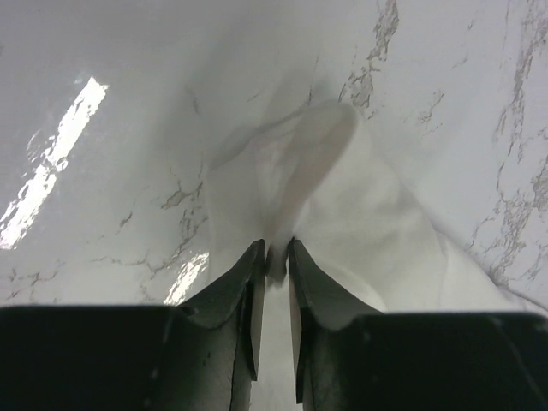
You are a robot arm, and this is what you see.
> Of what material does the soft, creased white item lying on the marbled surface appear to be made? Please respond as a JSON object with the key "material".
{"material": "fabric"}
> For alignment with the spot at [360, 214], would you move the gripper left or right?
Right.
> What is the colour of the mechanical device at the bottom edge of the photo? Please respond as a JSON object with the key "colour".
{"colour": "black"}
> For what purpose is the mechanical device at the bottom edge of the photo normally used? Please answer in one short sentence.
It is used to grasp and hold objects.
